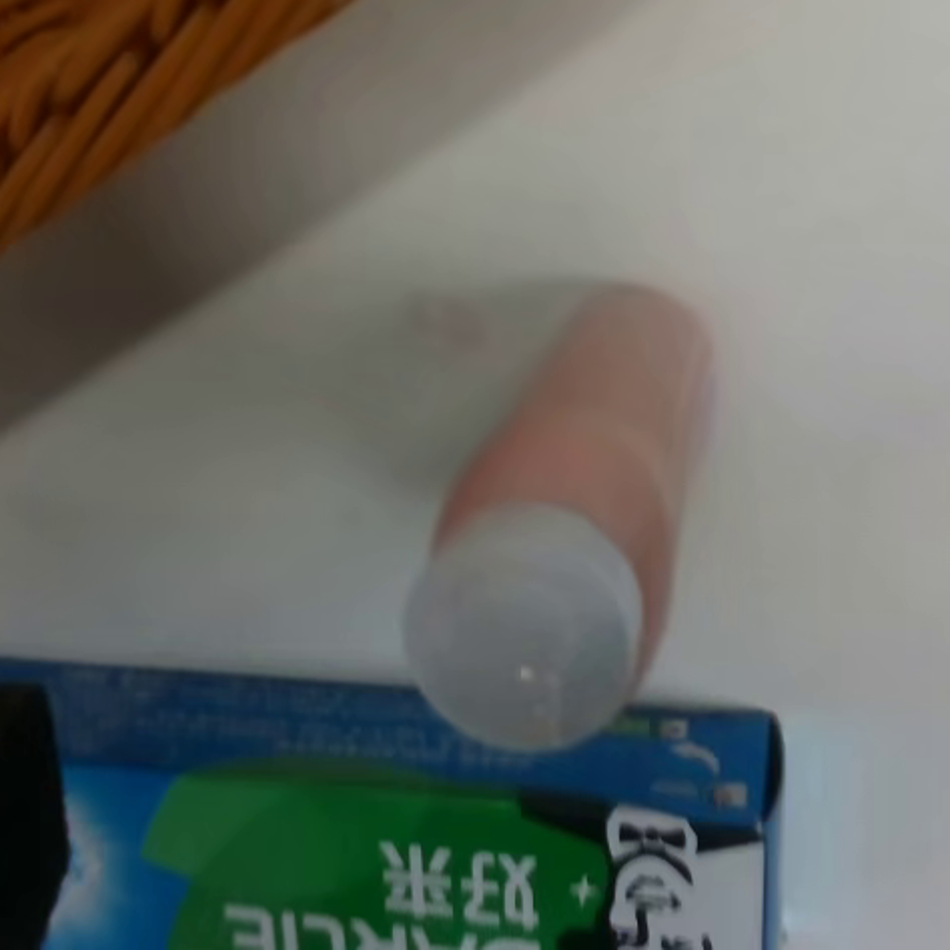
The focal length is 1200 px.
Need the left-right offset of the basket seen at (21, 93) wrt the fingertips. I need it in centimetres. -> left: 6.8 centimetres
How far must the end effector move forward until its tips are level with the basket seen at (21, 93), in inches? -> 2.5 inches
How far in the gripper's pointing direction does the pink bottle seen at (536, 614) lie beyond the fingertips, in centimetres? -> 1.9 centimetres
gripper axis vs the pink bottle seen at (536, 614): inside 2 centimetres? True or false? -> true
